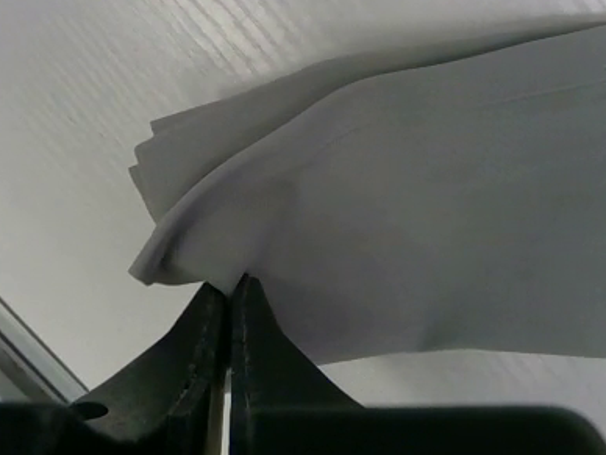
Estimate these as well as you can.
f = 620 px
Depth estimate for the grey underwear at 486,193, please. (in centimeters) Answer: 15.1 cm
Less than 8.2 cm from the camera: is that where the surface at 199,124 is? Answer: no
Distance of the surface at 402,302 from the lens? (in centimeters) Answer: 16.5 cm
What's the z-distance of the surface at 391,74 from the camera? (in centimeters) Answer: 14.5 cm
Does the surface at 219,99 sit beyond the 40 cm mark from the camera? Answer: no
